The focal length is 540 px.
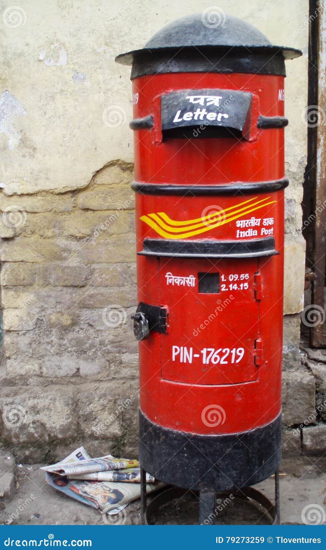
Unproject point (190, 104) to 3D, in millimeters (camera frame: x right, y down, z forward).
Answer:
(102, -638, 2028)

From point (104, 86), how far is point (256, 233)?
145 cm

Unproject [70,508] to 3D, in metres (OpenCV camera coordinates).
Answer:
(-0.50, 1.27, 2.96)

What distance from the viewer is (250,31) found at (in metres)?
2.20

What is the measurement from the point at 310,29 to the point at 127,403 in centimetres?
254

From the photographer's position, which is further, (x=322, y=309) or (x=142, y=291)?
(x=322, y=309)

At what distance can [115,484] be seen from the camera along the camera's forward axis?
311 cm

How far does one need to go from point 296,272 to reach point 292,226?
0.91 feet

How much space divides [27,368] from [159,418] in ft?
4.09

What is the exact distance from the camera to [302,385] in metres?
3.40

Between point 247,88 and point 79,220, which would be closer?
point 247,88

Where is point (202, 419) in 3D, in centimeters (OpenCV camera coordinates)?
(17, 61, 227)

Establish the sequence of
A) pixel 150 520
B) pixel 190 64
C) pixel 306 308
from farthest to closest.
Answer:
pixel 306 308, pixel 150 520, pixel 190 64

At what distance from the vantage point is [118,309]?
3.31 m

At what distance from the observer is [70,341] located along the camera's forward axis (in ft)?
10.9

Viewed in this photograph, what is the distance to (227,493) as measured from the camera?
10.0ft

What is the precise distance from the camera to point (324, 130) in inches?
130

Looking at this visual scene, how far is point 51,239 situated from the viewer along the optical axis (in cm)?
322

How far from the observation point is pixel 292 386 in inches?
134

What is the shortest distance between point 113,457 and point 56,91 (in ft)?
7.23

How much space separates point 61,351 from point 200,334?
1.37 m

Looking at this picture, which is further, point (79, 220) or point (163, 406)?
point (79, 220)

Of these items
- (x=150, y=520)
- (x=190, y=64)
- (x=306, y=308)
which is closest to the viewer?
(x=190, y=64)
